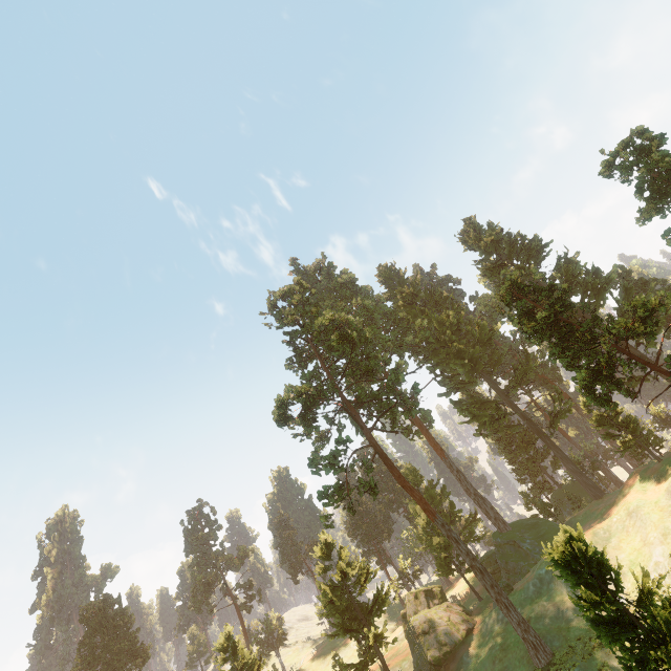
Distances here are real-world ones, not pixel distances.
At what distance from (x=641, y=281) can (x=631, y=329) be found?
134 feet

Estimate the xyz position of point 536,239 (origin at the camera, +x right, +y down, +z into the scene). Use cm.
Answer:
(2796, -1336, 4672)

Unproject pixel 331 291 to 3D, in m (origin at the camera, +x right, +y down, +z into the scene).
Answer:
(-0.71, -8.42, 64.94)

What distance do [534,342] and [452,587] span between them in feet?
164

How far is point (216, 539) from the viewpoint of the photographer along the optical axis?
73.2 m

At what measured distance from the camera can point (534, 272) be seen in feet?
97.0

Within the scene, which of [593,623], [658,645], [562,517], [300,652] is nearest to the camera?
[658,645]

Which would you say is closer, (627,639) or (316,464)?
(627,639)

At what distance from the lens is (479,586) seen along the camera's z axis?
49.4m

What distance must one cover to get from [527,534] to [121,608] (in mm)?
67798

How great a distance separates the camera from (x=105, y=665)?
54.9 m

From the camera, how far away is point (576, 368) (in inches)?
991

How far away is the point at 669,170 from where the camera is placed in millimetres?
24547

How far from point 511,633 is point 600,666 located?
8.76m

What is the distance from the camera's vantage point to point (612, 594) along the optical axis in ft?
39.3

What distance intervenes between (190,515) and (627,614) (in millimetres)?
80126

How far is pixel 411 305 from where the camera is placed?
61000 mm

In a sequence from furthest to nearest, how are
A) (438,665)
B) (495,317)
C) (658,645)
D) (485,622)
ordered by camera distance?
1. (495,317)
2. (485,622)
3. (438,665)
4. (658,645)

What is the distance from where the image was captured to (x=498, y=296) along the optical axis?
30.8 metres

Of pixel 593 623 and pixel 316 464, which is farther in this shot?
pixel 316 464

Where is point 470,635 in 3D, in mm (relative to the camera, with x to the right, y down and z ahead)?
(14218, 31700, 35406)

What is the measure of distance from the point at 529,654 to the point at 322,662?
47.0m

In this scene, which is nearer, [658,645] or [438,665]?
[658,645]
